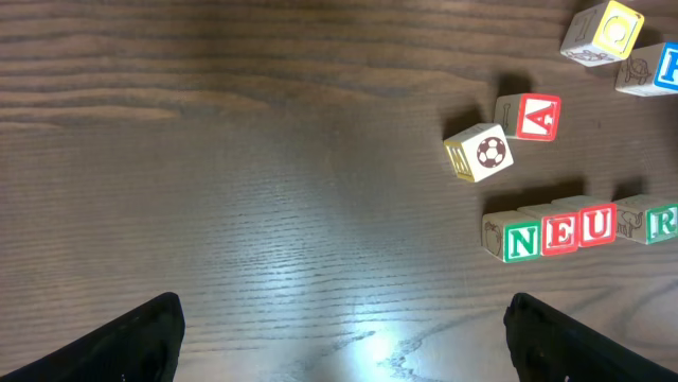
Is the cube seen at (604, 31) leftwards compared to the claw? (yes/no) no
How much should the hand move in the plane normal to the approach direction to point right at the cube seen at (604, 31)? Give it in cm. right by 17.6 cm and up by 6.8 cm
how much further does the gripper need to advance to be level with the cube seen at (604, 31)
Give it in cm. ~18.1 cm
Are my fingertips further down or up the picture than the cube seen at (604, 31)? down
